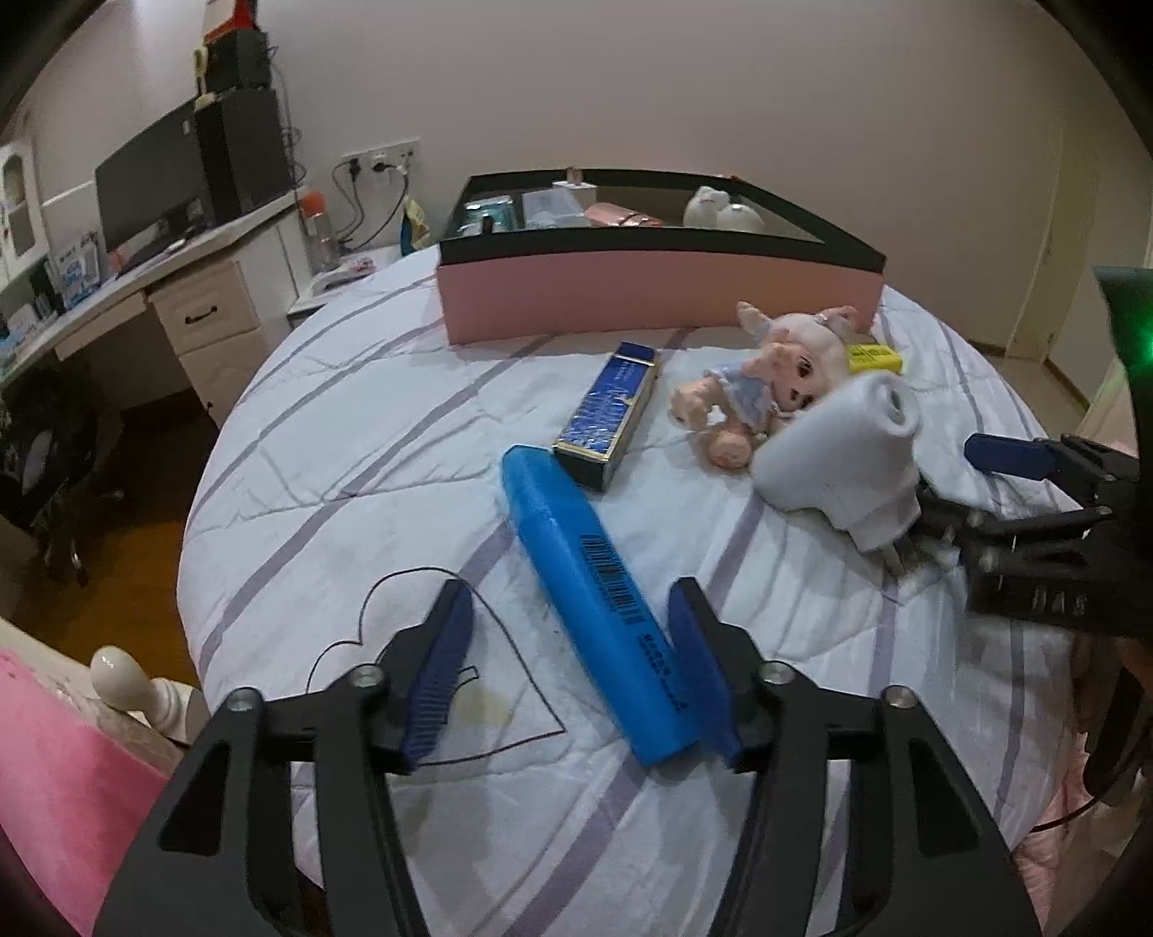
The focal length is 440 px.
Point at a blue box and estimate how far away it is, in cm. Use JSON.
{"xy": [608, 414], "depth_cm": 15.8}
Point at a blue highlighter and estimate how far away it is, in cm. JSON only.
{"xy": [599, 612], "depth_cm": 10.3}
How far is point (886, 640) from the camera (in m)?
0.102
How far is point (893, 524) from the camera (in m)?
0.112
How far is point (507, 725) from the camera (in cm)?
9.5
